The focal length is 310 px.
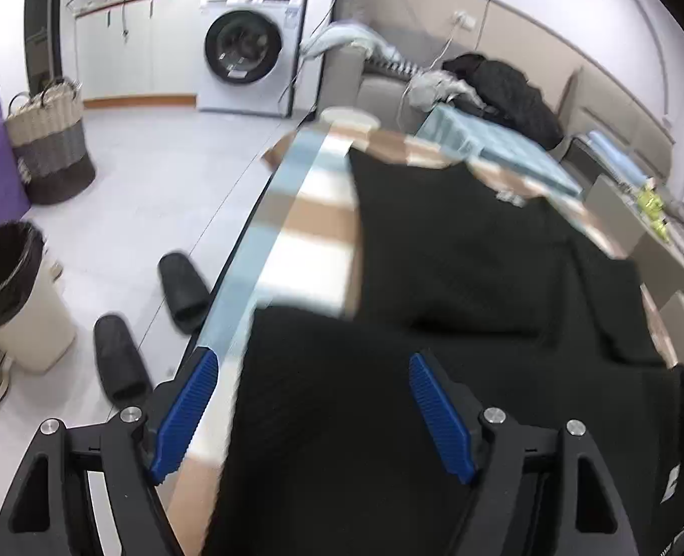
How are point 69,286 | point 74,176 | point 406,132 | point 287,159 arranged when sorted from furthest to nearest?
point 406,132 > point 74,176 > point 69,286 > point 287,159

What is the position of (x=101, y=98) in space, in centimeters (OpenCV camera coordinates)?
(-221.4, -169.5, 183.3)

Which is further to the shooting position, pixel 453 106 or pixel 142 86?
pixel 142 86

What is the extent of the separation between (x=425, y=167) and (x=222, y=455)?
0.495m

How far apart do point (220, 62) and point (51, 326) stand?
1.988 meters

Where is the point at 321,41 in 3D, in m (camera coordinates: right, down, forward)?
(-0.079, -1.322, 1.348)

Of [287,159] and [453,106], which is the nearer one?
[287,159]

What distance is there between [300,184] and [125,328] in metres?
0.671

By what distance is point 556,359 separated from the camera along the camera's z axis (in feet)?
0.730

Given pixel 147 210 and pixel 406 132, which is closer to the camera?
pixel 147 210

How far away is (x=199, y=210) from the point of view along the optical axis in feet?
3.648

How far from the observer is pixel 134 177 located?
1185 millimetres

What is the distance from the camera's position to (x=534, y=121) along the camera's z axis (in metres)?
1.400

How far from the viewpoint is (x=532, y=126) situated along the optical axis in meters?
1.410

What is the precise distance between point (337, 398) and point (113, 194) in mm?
1437

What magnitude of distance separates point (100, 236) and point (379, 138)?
1.064 meters

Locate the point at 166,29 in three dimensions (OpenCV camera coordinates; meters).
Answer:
(-1.343, -1.995, 1.527)

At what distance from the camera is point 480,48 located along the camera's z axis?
1944mm

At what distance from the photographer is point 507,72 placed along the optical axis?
4.827 ft

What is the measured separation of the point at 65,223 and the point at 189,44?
1.765 m

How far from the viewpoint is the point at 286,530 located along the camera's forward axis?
123 mm

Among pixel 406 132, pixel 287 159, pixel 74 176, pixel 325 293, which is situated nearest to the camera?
pixel 325 293

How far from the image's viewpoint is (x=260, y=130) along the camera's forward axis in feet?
5.675
